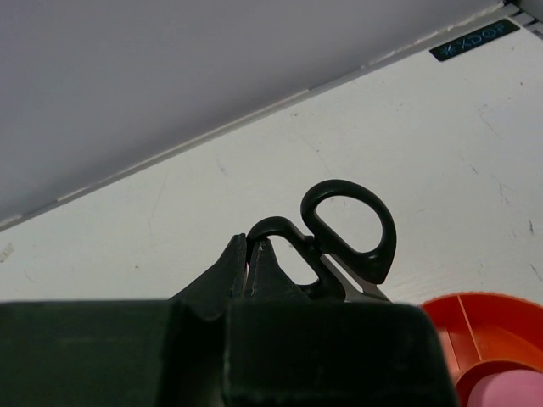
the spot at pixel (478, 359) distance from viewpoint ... 0.209 meters
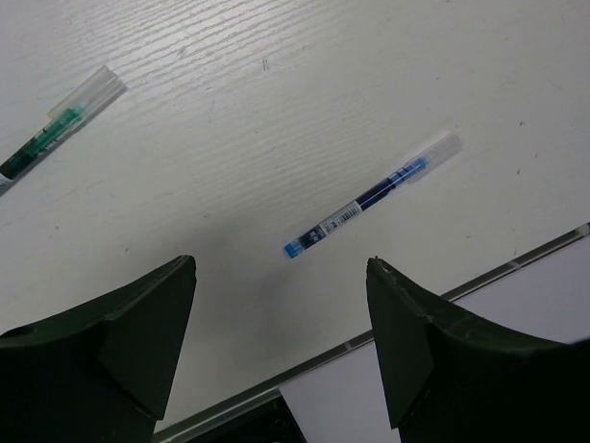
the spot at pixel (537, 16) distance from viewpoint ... 0.254 meters
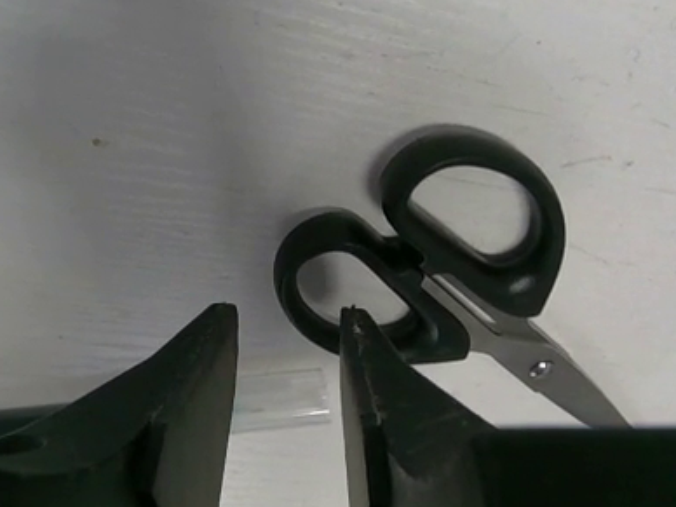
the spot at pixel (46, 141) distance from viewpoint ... 0.127 meters
